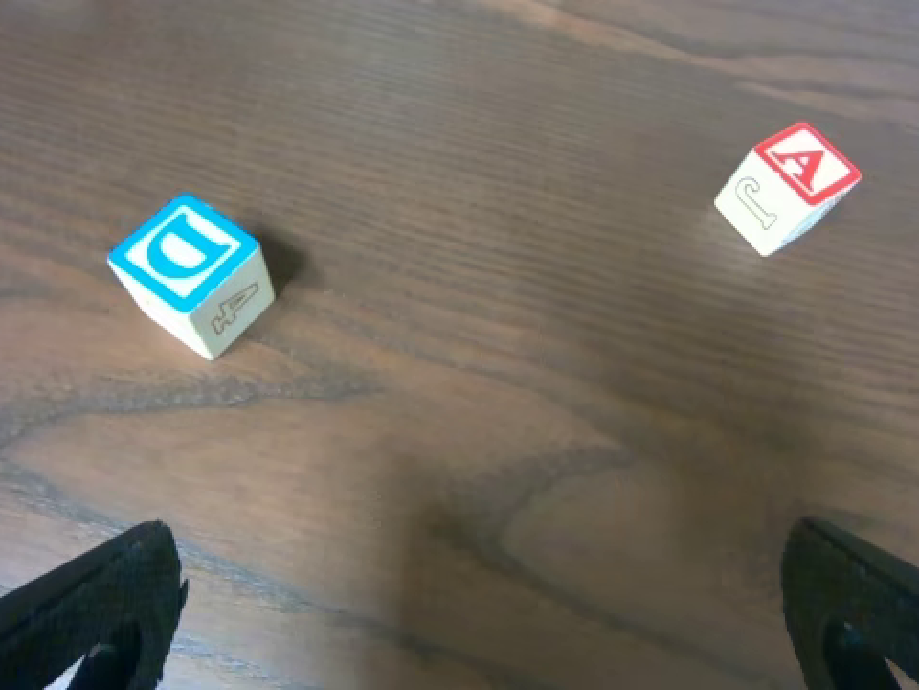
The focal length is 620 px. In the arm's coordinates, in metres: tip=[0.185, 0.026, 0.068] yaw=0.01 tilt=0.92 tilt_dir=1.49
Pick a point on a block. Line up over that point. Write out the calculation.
Block: at (793, 179)
Going straight down, the gripper lands at: (436, 611)
Offset right in the image: about 0.113 m
Offset up in the image: about 0.133 m
Image right, in the arm's axes = (cos(yaw), sin(yaw)) = (cos(0.01), sin(0.01)) = (1.000, 0.010)
Image up, in the arm's axes = (-sin(yaw), cos(yaw)) = (-0.010, 1.000)
Move = offset right * image right + offset up * image up = 0.113 * (1.000, 0.010) + 0.133 * (-0.010, 1.000) = (0.112, 0.134) m
New position = tip + move = (0.185, 0.026) + (0.112, 0.134) = (0.297, 0.160) m
Length of the move = sqrt(0.112^2 + 0.134^2) = 0.175 m
Lined up before moving (within 0.02 m)? 0.175 >= 0.02, so no
